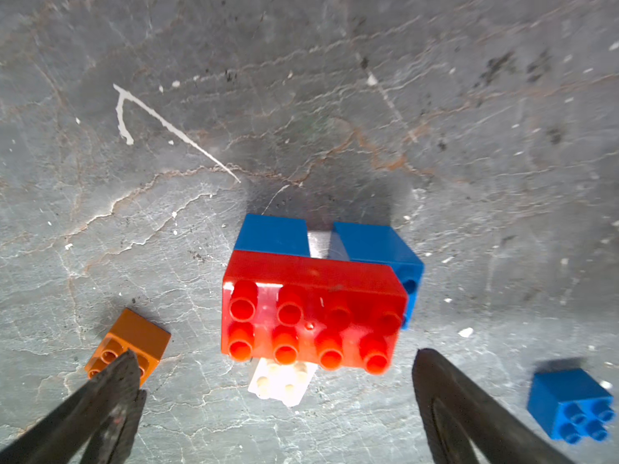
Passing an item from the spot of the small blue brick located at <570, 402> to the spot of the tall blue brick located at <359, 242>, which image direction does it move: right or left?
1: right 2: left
2
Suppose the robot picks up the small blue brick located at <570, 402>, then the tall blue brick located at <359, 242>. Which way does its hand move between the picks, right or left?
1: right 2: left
2
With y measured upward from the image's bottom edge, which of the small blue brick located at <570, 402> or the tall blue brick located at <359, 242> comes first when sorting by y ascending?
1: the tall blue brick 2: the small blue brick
2
